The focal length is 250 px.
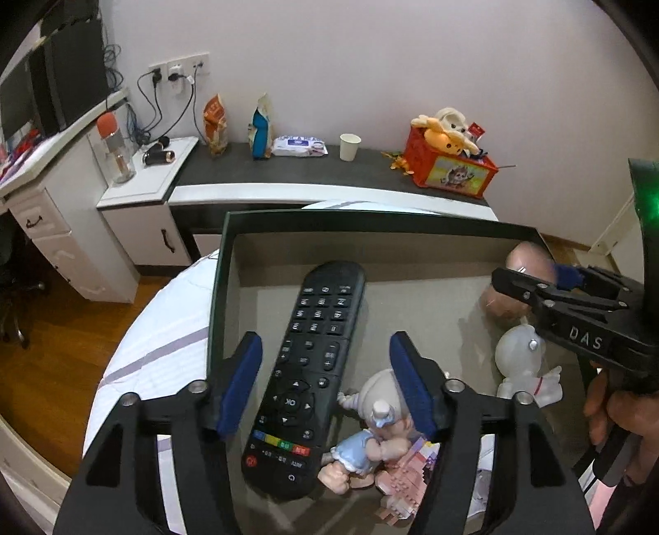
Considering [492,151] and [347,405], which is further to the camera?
[492,151]

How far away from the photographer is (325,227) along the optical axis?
0.164 metres

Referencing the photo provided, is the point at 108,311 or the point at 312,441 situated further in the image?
the point at 108,311

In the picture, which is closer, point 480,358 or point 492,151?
point 480,358

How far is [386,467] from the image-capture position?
0.101 metres

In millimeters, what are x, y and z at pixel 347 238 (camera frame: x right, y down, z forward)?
(16, -22, 174)

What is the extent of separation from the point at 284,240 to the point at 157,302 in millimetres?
115

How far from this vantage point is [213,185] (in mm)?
708

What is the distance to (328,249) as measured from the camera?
17.8cm

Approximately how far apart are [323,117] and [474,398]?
0.991 meters

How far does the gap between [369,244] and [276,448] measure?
5.69 inches

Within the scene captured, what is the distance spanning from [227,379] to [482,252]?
226mm

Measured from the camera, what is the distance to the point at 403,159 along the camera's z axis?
2.960ft

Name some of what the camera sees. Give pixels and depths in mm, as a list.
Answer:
- black remote [307, 381]: 127 mm
- grey box [412, 224]: 172 mm

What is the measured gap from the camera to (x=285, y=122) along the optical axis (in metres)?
0.838

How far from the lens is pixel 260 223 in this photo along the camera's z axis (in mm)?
155

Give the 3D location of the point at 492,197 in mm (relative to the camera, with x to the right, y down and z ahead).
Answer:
(964, -419, 1168)

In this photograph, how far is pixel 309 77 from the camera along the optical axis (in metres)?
0.695
